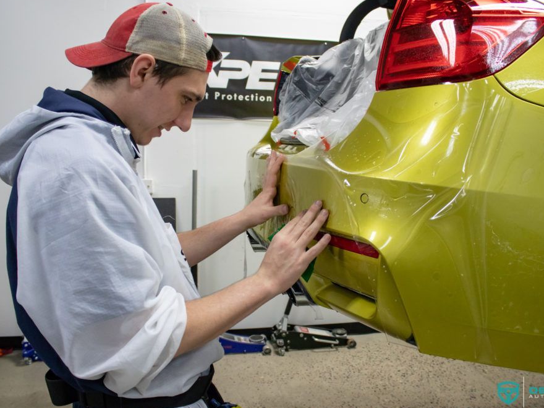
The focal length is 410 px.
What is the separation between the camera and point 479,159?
72 cm

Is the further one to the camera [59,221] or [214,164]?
[214,164]

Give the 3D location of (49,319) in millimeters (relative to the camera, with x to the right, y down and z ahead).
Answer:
(-421, 218, 768)

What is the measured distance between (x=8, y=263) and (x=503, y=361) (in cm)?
103

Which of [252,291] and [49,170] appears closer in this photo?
[49,170]

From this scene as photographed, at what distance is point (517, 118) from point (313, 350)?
258cm

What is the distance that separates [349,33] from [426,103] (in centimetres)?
89

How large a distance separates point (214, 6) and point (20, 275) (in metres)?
2.78

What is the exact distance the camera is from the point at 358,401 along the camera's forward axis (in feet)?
7.62

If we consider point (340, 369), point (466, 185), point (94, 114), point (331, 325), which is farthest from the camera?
point (331, 325)

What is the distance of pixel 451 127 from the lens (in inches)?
29.3

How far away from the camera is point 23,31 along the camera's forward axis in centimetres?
286

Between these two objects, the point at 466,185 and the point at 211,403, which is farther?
the point at 211,403

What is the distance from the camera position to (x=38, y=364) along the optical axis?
9.32ft

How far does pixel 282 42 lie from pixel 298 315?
7.15 feet

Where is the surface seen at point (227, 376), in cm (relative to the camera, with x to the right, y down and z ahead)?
(-29, 112, 265)

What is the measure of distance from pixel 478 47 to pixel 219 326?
29.8 inches

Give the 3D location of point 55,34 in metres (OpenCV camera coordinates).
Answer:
(-1.54, -1.21, 2.90)

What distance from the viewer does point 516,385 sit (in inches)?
99.7

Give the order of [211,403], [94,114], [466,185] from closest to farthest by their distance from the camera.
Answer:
1. [466,185]
2. [94,114]
3. [211,403]

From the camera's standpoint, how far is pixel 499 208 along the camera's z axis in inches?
28.1

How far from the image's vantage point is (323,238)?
0.94m

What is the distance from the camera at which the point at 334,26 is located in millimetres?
3211
